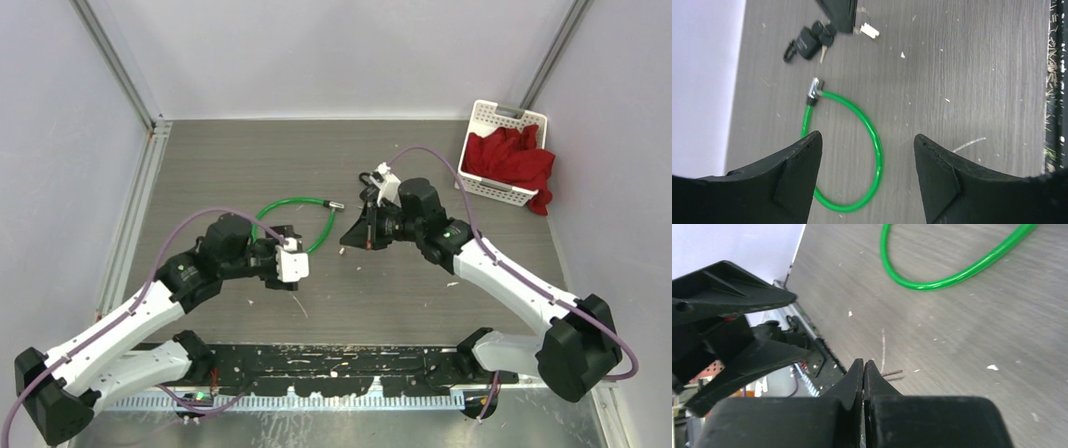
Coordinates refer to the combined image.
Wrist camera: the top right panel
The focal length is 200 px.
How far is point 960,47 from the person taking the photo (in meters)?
0.297

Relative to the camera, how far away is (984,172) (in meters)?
0.076

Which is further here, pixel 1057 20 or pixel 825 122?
pixel 825 122

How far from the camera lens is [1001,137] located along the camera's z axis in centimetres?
26.3

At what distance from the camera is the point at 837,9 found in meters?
0.155

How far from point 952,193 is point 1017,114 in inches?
9.39

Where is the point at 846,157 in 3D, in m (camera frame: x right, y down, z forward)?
(-0.043, 0.083, 0.374)

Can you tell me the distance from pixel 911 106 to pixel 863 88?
0.320 feet

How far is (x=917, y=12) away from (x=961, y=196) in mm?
332

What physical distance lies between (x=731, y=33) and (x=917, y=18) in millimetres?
556

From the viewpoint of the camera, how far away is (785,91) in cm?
47.3

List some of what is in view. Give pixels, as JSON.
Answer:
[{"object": "white tag", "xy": [869, 31]}]

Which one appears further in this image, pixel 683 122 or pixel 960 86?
pixel 683 122

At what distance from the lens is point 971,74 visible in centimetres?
28.6

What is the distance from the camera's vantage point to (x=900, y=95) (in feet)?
1.100

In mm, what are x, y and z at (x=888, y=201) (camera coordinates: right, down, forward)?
(30, 144, 328)

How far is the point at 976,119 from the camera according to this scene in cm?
27.9

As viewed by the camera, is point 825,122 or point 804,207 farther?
point 825,122
